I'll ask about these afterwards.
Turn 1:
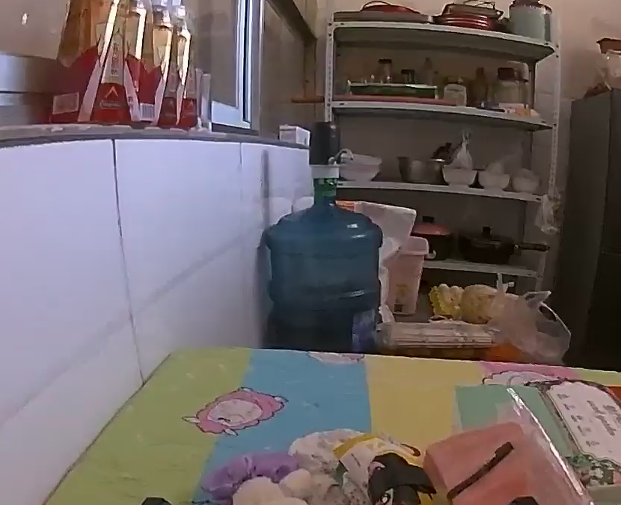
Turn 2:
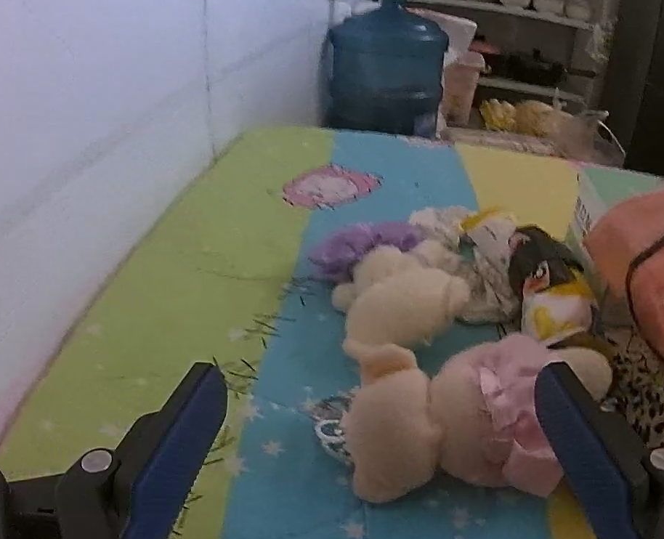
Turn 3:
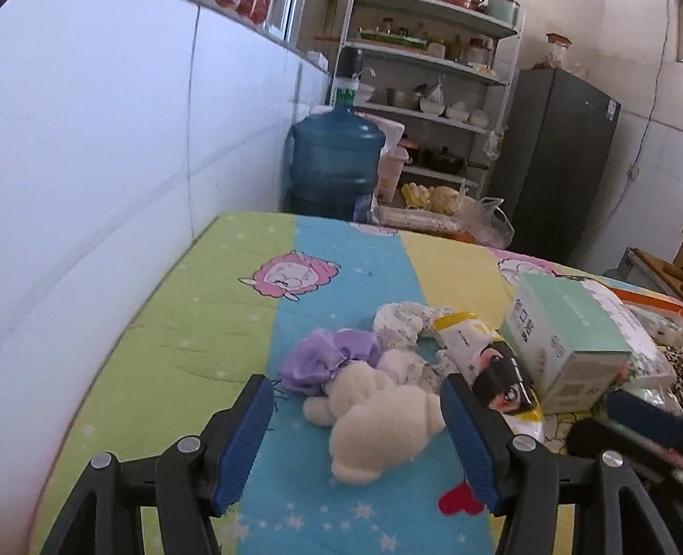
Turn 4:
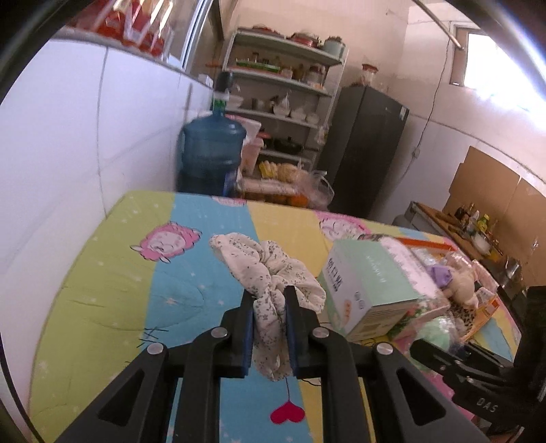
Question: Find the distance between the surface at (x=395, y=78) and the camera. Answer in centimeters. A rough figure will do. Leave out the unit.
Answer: 164

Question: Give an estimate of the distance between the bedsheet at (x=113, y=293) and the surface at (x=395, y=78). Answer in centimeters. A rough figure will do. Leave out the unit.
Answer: 299

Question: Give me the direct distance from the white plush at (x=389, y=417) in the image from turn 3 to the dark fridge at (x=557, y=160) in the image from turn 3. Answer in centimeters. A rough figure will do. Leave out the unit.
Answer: 197

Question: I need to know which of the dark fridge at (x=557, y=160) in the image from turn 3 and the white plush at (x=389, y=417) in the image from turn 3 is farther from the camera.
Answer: dark fridge

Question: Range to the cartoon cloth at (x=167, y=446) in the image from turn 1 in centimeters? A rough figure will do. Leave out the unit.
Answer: 34

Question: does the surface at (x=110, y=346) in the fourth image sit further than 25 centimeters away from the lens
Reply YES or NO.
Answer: NO

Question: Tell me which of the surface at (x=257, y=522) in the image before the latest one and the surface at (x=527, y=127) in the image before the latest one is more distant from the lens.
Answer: surface at (x=527, y=127) in the image before the latest one

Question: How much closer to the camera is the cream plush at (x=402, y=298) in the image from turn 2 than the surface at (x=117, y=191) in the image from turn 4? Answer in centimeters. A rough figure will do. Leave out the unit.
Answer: 9

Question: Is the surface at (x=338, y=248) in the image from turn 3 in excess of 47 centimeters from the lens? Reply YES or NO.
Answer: NO

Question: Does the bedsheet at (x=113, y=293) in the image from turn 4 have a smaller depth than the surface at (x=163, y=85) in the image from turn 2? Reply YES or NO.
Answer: YES

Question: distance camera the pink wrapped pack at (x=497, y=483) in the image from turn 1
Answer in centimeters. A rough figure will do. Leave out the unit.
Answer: 17

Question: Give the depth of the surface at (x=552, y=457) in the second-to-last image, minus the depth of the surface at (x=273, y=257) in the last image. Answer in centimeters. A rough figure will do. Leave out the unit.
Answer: -8

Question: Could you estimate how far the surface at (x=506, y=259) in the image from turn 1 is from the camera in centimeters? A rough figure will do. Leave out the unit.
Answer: 199

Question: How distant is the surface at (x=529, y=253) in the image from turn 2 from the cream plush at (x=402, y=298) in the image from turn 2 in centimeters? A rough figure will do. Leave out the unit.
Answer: 8

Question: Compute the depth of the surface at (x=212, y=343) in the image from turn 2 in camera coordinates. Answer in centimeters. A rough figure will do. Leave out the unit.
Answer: 23

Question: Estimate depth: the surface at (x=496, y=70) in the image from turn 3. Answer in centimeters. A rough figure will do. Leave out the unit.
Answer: 162

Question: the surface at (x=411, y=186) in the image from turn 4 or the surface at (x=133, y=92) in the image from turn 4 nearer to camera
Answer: surface at (x=133, y=92) in the image from turn 4

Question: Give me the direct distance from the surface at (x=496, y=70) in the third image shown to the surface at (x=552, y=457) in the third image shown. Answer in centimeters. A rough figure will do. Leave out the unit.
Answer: 231

